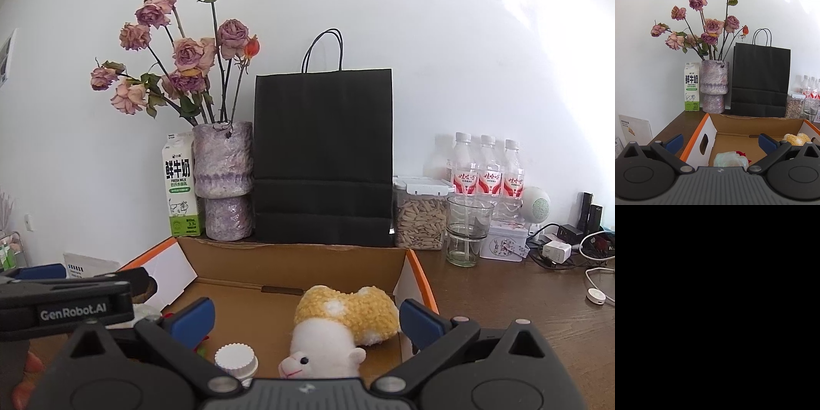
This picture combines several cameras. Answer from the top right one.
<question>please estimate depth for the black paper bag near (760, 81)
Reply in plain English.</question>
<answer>Roughly 47.6 cm.</answer>
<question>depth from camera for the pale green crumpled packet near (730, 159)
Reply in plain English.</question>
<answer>The camera is 16.7 cm from the pale green crumpled packet near (730, 159).</answer>
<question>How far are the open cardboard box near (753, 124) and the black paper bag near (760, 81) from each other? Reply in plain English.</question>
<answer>Estimated: 21.7 cm.</answer>
